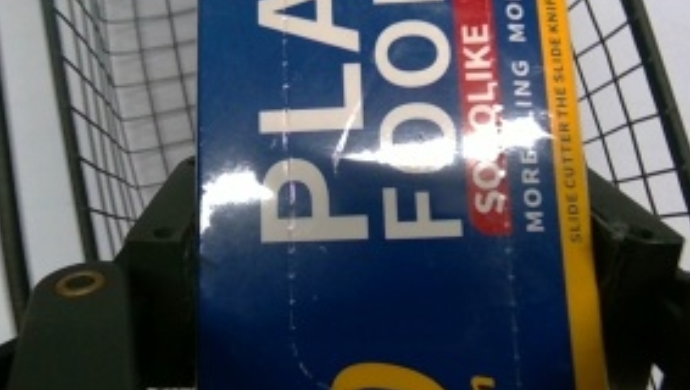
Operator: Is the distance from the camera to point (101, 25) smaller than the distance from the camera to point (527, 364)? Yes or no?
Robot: no
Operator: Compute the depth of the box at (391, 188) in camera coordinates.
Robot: It's roughly 3.1 inches from the lens.
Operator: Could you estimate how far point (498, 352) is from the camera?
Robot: I'd estimate 2.9 inches.
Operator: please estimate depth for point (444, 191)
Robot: Estimated at 3.1 inches.
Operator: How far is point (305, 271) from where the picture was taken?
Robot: 3.0 inches from the camera.
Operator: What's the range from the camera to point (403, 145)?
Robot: 3.1 inches.
